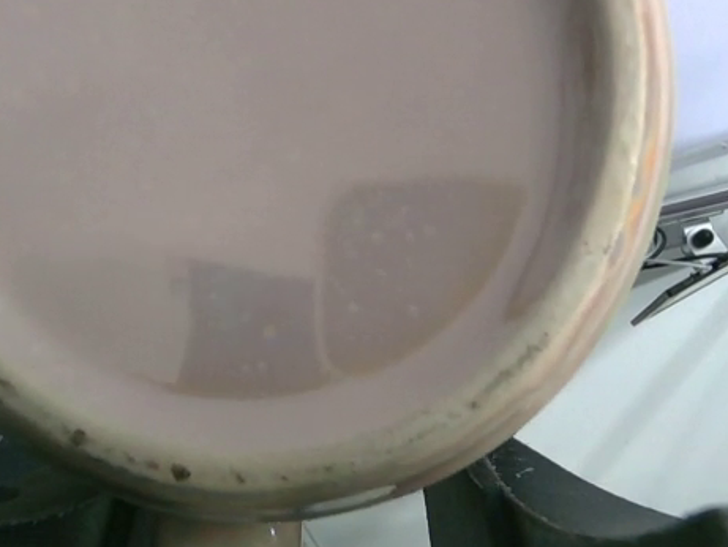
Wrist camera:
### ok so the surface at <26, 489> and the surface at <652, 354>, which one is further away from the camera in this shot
The surface at <652, 354>.

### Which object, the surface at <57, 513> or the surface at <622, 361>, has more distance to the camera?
The surface at <622, 361>.

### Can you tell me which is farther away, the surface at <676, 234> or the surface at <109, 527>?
The surface at <676, 234>.

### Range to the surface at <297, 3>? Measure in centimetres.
7cm.

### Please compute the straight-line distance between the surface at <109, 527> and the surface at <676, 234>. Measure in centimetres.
85cm.

